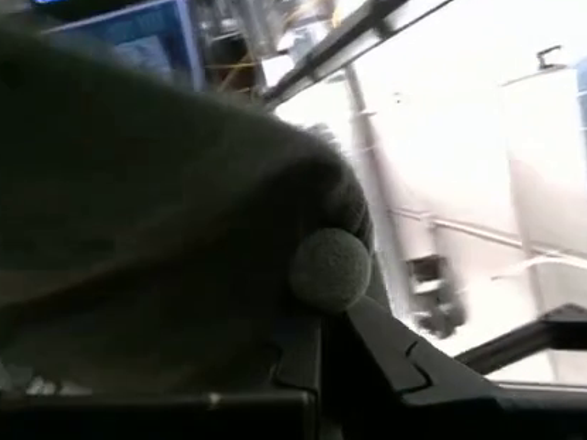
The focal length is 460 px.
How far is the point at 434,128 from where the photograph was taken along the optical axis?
10.775 feet

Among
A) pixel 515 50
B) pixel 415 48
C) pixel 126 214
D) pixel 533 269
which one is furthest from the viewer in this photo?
pixel 415 48

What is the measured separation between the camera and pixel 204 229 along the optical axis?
0.111 m

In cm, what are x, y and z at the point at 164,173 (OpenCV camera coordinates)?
(-3.2, -1.2, 11.3)

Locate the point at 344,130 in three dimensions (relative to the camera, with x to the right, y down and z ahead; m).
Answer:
(0.493, -0.872, 4.497)

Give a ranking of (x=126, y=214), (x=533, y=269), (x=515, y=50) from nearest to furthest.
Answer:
(x=126, y=214) < (x=515, y=50) < (x=533, y=269)

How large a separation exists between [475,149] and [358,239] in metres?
3.083

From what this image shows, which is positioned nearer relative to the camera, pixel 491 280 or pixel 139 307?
pixel 139 307

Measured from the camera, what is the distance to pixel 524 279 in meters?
2.832

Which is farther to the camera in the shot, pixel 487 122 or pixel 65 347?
pixel 487 122

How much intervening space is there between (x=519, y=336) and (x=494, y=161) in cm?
235.7

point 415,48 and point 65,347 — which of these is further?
point 415,48

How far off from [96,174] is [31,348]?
52mm

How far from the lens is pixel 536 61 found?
7.366 feet

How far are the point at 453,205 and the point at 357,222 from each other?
3475mm

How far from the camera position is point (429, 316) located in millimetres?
3674

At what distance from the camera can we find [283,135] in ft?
0.349

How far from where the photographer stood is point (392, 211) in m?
4.318

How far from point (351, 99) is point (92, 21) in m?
3.555

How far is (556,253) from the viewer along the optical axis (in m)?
2.535

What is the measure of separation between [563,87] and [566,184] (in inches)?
19.52

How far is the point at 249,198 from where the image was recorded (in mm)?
109

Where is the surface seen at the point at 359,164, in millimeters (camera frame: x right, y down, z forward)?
(636, -532, 4446)
